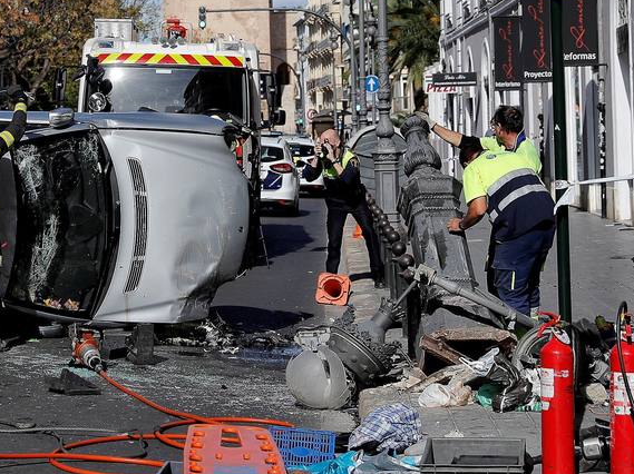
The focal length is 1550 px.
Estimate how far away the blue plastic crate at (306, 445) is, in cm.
739.1
